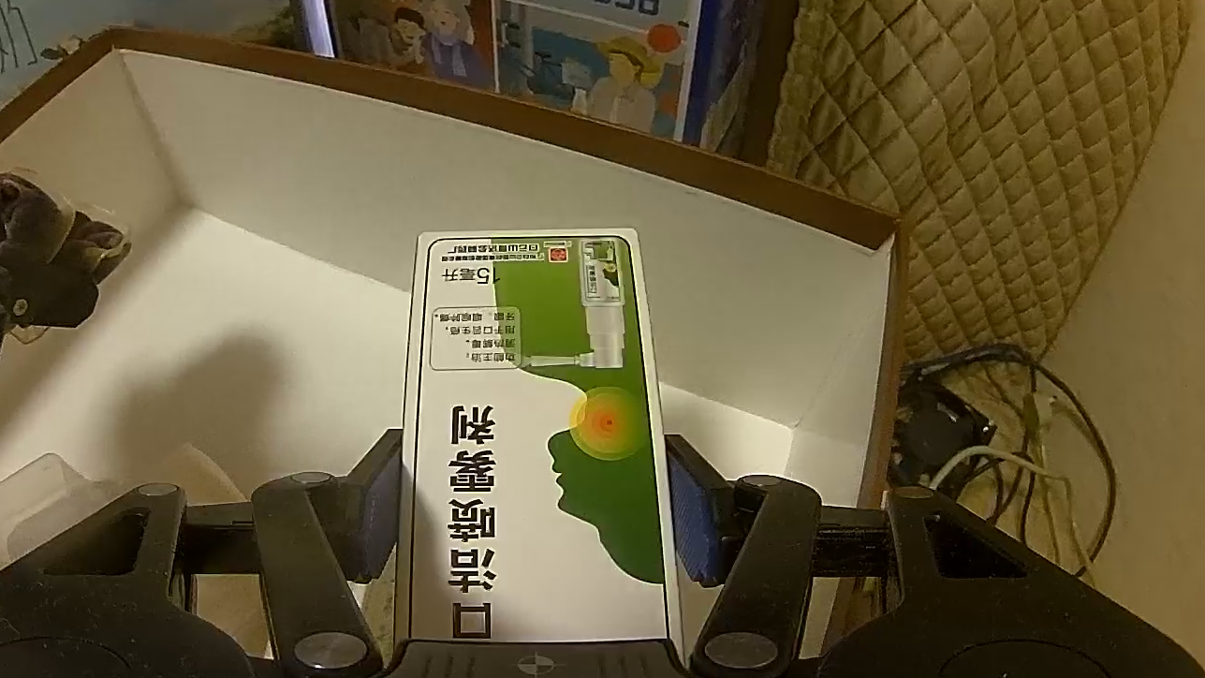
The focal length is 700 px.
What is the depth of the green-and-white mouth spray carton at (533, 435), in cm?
13.2
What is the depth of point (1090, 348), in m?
0.553
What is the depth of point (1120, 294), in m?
0.511
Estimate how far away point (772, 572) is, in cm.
7.1
